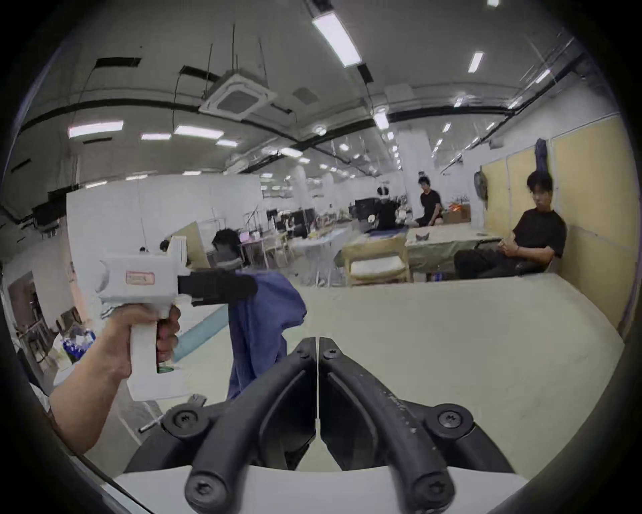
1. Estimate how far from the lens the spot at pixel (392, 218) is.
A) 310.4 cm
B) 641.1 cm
A
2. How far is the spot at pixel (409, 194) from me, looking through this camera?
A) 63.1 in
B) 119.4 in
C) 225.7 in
C
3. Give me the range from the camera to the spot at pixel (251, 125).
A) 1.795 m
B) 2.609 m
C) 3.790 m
C
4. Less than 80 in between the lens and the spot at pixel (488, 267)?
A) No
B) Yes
B
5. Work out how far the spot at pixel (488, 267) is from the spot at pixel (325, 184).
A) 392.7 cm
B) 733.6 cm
B
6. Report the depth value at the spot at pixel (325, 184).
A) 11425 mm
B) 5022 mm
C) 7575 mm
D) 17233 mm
C
